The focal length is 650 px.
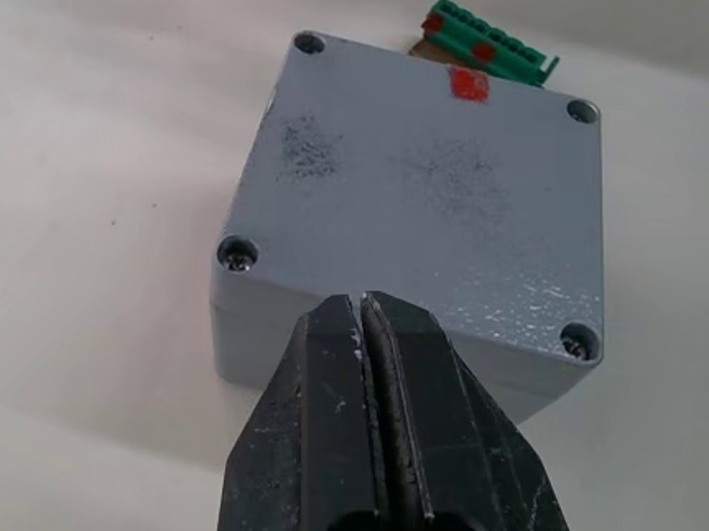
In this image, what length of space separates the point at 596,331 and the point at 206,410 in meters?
0.084

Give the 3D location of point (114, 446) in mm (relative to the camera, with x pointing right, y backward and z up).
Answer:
(-53, -138, -40)

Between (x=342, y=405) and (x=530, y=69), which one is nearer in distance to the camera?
(x=342, y=405)

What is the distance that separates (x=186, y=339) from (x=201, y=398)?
15 millimetres

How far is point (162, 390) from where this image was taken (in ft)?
0.482

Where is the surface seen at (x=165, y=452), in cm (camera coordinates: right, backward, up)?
(-4.2, -14.0, -4.2)

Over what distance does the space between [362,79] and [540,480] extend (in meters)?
0.105

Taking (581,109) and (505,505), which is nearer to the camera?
(505,505)

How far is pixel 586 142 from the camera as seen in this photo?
5.81 inches

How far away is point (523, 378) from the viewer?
123 millimetres

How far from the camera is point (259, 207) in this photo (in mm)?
123

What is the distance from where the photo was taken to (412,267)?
0.121m

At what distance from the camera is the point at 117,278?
15.9cm

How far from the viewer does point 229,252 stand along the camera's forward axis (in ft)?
0.390

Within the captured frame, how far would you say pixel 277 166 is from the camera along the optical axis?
0.129 m

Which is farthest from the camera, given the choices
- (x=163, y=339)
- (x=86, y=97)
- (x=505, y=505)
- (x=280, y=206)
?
(x=86, y=97)

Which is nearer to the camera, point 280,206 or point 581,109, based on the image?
point 280,206

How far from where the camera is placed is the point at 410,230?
0.413 feet

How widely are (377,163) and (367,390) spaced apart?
0.072m

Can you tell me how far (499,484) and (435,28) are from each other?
0.595 feet

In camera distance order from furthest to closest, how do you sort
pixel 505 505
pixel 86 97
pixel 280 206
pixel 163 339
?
pixel 86 97
pixel 163 339
pixel 280 206
pixel 505 505

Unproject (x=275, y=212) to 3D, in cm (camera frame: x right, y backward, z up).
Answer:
(-1.5, -12.3, 1.0)
